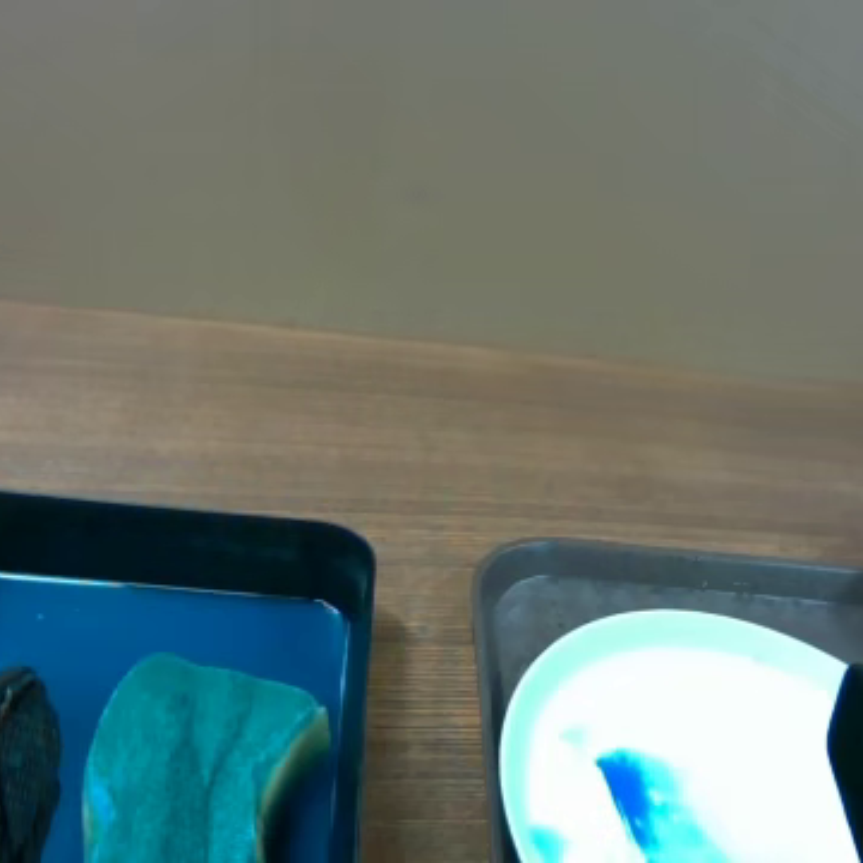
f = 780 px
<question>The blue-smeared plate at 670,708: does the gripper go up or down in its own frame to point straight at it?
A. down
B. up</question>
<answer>A</answer>
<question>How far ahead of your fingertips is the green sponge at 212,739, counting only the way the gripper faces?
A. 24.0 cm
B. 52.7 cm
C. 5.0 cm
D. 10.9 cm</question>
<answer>D</answer>
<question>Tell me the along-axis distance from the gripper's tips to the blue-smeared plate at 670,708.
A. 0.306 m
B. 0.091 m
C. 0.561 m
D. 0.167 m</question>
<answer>D</answer>
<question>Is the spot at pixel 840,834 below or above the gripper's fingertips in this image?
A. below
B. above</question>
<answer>A</answer>
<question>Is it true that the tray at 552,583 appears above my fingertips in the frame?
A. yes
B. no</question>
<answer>A</answer>
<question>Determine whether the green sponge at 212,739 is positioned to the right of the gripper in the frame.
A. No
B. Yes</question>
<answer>A</answer>
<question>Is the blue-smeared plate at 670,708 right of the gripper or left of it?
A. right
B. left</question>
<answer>A</answer>
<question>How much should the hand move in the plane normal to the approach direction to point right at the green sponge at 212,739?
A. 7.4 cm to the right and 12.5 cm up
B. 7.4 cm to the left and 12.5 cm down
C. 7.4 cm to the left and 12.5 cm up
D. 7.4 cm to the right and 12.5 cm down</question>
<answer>B</answer>
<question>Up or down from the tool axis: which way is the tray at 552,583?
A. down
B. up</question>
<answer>A</answer>
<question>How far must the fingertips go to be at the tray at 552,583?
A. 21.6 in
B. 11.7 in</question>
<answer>B</answer>
